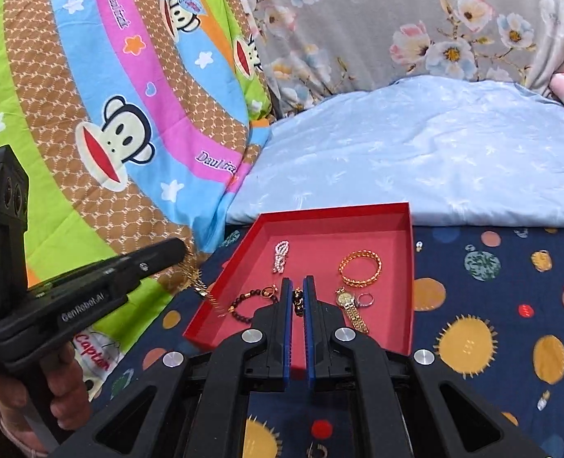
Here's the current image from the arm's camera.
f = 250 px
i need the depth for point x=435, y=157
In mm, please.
Approximately 409 mm
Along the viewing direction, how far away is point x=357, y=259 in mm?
Approximately 334 mm
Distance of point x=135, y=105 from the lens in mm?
Approximately 480 mm
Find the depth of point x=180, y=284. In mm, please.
Approximately 433 mm
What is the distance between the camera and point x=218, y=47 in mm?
Approximately 680 mm
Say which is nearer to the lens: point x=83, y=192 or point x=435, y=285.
Point x=435, y=285
